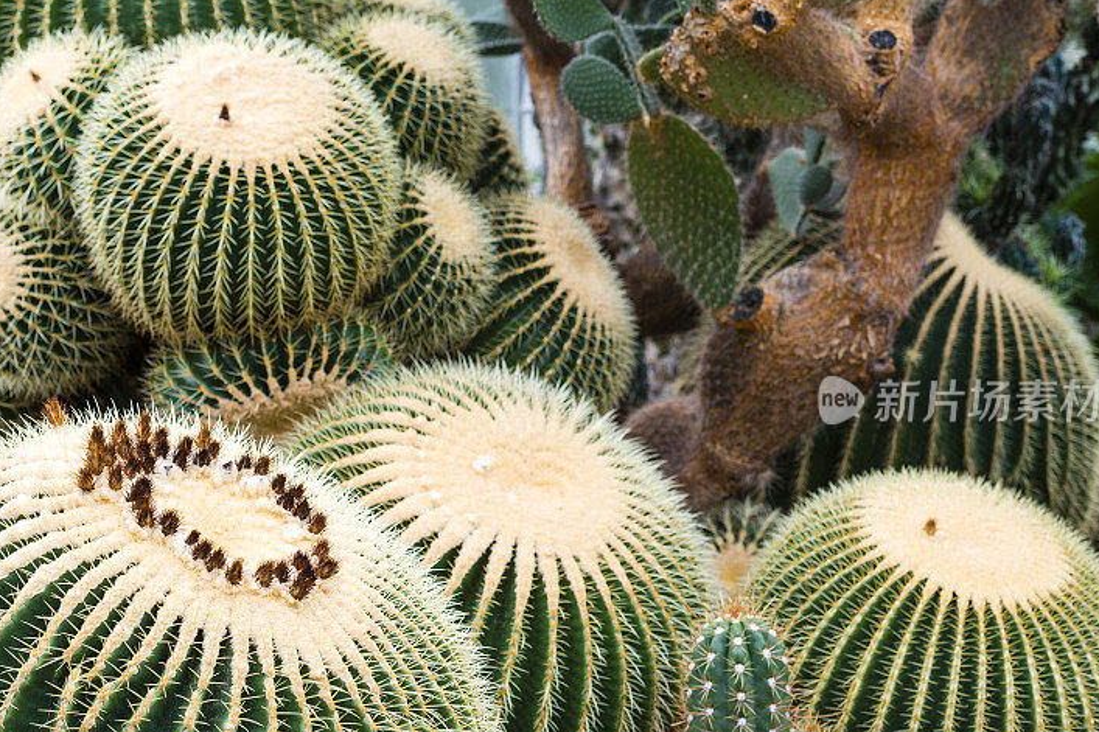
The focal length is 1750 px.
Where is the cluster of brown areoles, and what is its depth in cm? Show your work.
Position in the image: (201, 453)
Endpoints: (89, 434), (334, 571)
Span in pixels = sqrt((334 - 89)^2 + (571 - 434)^2) = 281 px
True span ≈ 19.0 cm
Depth = focal length * true span / span in pixels = 1750 * 19.0 / 281 = 118.3 cm
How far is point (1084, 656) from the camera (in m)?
1.57
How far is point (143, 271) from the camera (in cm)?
159.0
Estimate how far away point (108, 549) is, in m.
1.14
